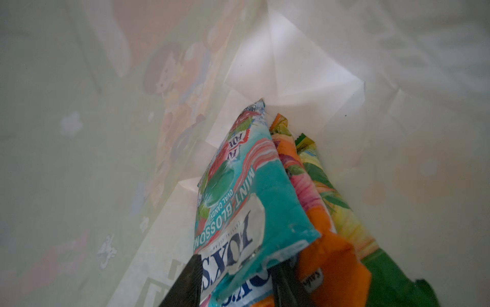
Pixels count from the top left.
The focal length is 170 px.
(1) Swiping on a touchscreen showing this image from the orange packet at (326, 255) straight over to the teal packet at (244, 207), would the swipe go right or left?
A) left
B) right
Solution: A
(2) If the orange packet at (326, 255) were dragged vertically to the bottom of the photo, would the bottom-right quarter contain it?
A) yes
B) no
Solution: A
